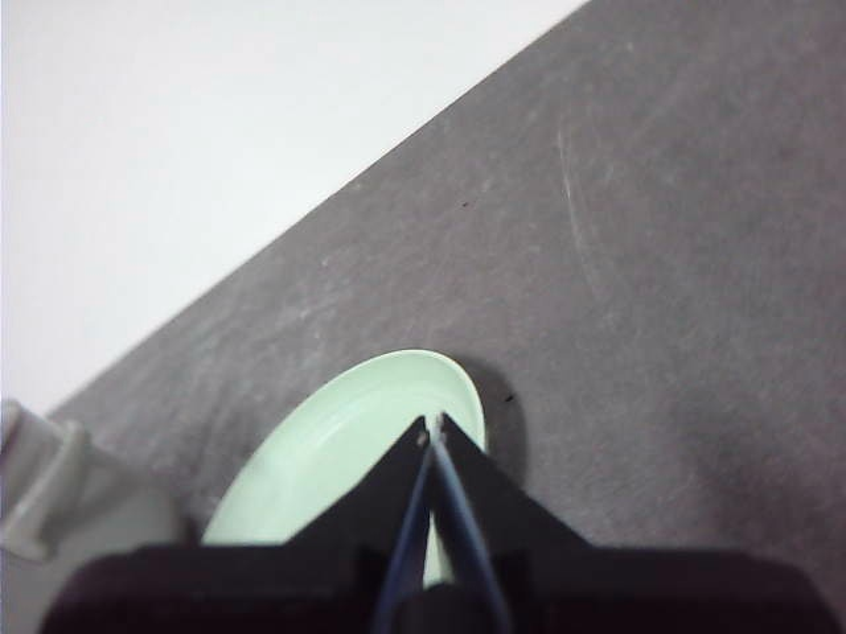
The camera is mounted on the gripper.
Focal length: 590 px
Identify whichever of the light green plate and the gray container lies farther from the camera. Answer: The light green plate
